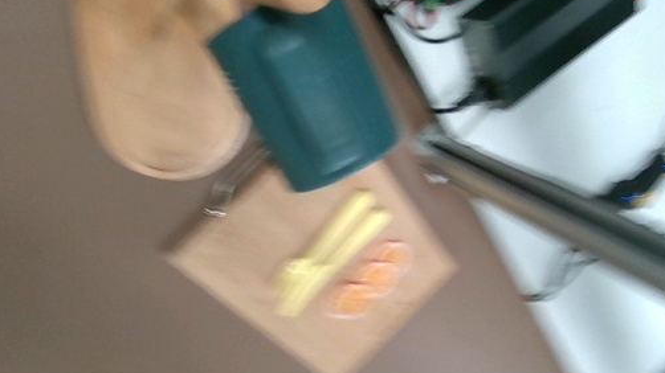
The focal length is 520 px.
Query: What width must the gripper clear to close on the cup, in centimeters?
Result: 5.9
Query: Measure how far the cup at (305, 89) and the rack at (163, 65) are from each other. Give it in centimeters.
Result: 27.7
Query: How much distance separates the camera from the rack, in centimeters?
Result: 44.5
